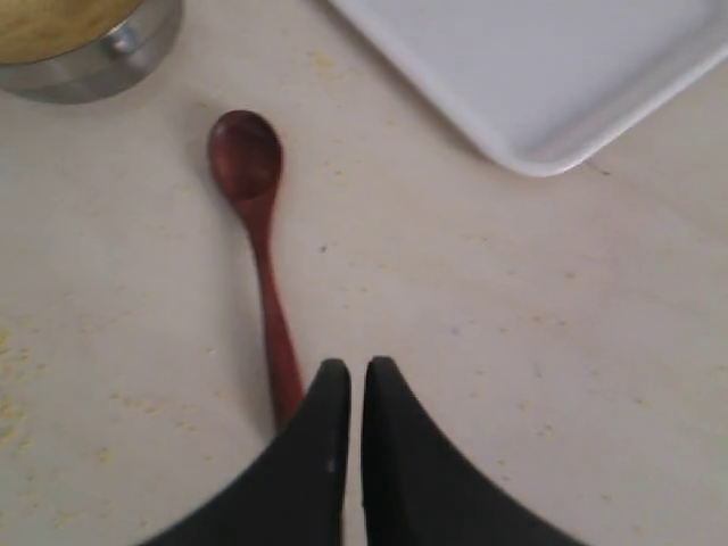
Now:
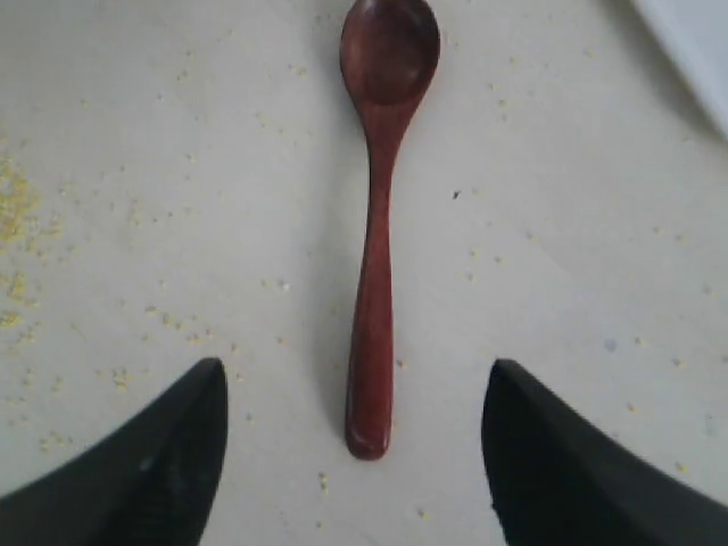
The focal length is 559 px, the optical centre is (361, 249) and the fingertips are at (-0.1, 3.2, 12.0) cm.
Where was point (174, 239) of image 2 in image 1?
[120, 338]
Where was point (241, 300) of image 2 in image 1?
[182, 371]
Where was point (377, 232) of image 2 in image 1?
[268, 292]
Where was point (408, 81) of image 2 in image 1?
[264, 177]
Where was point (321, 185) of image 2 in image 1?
[220, 268]
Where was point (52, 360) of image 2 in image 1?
[47, 455]
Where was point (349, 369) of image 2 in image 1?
[271, 398]
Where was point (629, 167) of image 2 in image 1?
[439, 199]
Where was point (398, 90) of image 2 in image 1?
[258, 185]
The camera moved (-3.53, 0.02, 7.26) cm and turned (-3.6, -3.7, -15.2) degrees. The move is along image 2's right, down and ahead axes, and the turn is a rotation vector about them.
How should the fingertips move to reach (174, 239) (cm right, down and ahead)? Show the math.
Match in image 1: (120, 338)
Lens distortion: small, but the parallax is too slight for a reliable depth
Estimated depth: about 21.4 cm
Right of the camera = (x - centre x) * depth / focal length = (174 - 361) * 21.4 / 559 = -7.2 cm
Down from the camera = (y - centre y) * depth / focal length = (239 - 249) * 21.4 / 559 = -0.4 cm
From the fingertips = (right, down, depth) - fingertips = (-7.2, -0.4, 21.4) - (-0.1, 3.2, 12.0) = (-7.1, -3.6, 9.4) cm
Between the fingers? no
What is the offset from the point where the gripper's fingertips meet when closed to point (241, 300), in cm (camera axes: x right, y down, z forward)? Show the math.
Match in image 1: (182, 371)
Lens distortion: small
Without the rotation = (182, 371) rotated by (3.6, 3.7, 15.2) degrees = (202, 288)
Disparity in x = 202 - 241 = -39 px
Pixels from centre = 202 - 361 = -159 px
Depth = (focal length * move right - pixels from centre * move ahead) / disparity = (559 * (-3.53) - (-159) * 7.26) / (-39) = (-1973.27 - (-1154.34)) / (-39) = -818.93 / (-39) = 21.0 cm
Right of the camera = (x - centre x) * depth / focal length = (241 - 361) * 21.0 / 559 = -4.5 cm
Down from the camera = (y - centre y) * depth / focal length = (300 - 249) * 21.0 / 559 = 1.9 cm
From the fingertips = (right, down, depth) - fingertips = (-4.5, 1.9, 21.0) - (-0.1, 3.2, 12.0) = (-4.4, -1.3, 9.0) cm
Between the fingers? no
